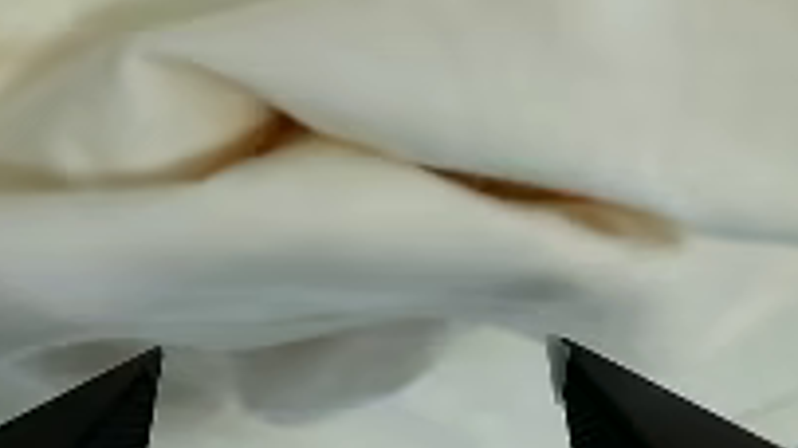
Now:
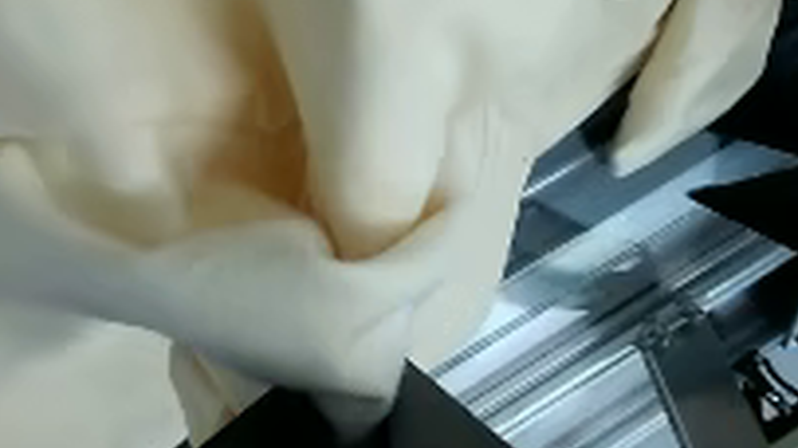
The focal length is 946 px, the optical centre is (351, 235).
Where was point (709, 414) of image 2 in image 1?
out of view
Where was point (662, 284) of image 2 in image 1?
out of view
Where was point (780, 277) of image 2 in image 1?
out of view
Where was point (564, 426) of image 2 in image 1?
out of view
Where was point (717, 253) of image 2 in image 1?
out of view
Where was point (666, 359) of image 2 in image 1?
out of view
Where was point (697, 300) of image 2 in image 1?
out of view
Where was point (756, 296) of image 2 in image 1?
out of view
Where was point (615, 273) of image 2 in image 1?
out of view
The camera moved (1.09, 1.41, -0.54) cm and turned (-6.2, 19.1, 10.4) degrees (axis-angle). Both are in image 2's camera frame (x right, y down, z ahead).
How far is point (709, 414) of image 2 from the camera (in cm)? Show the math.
In image 1: out of view, so can't triangulate
Depth by eye ≈ 45.0 cm
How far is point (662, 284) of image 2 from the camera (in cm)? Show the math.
In image 1: out of view, so can't triangulate
Depth by eye ≈ 47.5 cm
